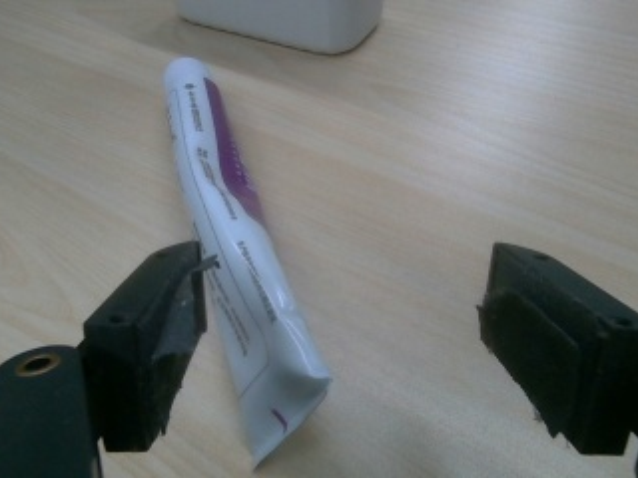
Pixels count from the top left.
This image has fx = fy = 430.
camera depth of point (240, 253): 13.3 centimeters
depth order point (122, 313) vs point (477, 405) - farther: point (477, 405)
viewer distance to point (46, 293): 16.9 centimeters
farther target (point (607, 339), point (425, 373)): point (425, 373)
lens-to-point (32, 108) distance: 24.6 centimeters
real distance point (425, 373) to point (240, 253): 7.5 centimeters
